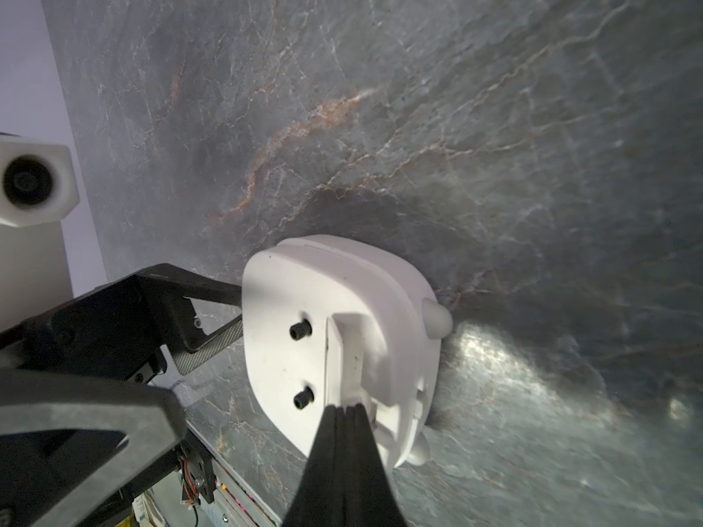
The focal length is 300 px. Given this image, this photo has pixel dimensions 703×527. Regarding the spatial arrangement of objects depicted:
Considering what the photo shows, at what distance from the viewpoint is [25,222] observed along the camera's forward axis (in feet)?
0.347

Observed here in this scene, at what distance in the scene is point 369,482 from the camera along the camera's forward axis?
6.5 cm

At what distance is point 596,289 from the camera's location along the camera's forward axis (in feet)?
0.299

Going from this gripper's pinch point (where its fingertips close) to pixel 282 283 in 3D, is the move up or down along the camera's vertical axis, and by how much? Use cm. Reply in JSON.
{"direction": "up", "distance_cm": 4.1}

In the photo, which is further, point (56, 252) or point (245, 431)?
point (245, 431)

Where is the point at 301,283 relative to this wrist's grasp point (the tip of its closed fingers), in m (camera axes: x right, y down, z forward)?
(-0.016, -0.041, 0.016)

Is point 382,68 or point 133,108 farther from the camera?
point 133,108

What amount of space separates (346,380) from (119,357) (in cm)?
13.3

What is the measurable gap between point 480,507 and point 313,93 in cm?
18.9

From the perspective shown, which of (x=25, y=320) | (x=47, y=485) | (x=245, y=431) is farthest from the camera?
(x=245, y=431)

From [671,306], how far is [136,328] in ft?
0.730

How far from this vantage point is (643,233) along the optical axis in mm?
82

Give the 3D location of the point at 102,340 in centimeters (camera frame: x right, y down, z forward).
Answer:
(-12.6, 3.6, 14.4)

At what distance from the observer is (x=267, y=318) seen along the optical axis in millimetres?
128

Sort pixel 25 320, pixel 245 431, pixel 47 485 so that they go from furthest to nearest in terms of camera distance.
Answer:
pixel 245 431 → pixel 25 320 → pixel 47 485

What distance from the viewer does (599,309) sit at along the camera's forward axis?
0.092 m

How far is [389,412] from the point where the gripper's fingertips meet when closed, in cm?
1.6

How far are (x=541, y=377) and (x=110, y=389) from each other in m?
0.141

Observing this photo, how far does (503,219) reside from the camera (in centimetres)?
10.2

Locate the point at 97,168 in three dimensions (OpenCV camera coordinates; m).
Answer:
(-0.365, -0.127, 0.406)

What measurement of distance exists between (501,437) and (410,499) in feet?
0.226

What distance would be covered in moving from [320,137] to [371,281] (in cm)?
7.7

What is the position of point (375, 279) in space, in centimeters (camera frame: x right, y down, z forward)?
(0.8, 0.5, 10.8)

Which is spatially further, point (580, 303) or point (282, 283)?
point (282, 283)

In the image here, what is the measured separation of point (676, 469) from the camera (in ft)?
0.293

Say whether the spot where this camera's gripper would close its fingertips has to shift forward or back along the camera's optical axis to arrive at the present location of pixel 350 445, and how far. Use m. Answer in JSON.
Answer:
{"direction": "back", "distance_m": 0.019}

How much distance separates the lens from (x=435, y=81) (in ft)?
0.345
